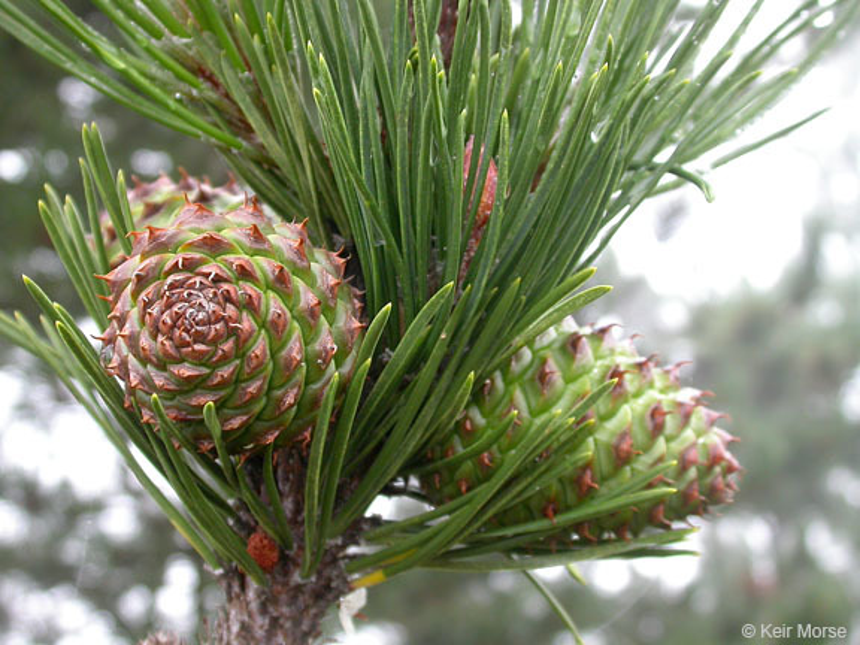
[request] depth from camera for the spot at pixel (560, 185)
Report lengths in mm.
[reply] 271 millimeters
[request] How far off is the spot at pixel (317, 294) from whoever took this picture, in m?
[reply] 0.267 meters
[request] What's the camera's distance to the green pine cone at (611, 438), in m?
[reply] 0.283 meters
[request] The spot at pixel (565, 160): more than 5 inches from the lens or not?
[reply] yes
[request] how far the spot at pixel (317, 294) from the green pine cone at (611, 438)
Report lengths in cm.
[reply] 7.7 centimeters
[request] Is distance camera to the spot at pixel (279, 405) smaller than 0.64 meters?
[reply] yes
